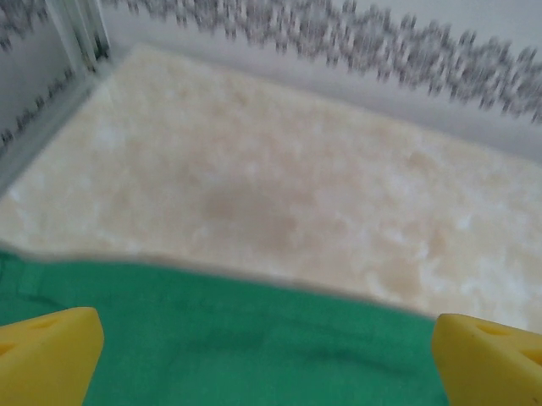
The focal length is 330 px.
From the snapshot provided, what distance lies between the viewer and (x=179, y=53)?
0.413m

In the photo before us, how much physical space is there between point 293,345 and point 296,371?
17 mm

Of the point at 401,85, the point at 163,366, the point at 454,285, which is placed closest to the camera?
the point at 163,366

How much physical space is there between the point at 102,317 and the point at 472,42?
40.7 centimetres

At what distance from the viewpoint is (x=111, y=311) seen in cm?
23.8

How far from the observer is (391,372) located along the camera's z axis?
0.779ft

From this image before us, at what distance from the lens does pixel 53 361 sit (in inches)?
2.95

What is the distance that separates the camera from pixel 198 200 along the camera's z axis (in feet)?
1.004

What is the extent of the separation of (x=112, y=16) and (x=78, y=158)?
0.203 m

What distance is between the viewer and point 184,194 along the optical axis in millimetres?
308

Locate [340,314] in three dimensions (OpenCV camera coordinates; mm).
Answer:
(59, 84, 258)

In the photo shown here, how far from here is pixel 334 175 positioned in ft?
1.117

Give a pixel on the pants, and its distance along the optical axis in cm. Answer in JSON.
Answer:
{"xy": [254, 338], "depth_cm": 23.8}

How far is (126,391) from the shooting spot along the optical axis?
214 mm

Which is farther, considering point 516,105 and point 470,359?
point 516,105

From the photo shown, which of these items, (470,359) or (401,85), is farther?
(401,85)

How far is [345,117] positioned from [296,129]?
2.55 inches

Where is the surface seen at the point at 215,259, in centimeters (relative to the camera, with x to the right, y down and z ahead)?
(-4.2, 4.4, 27.8)
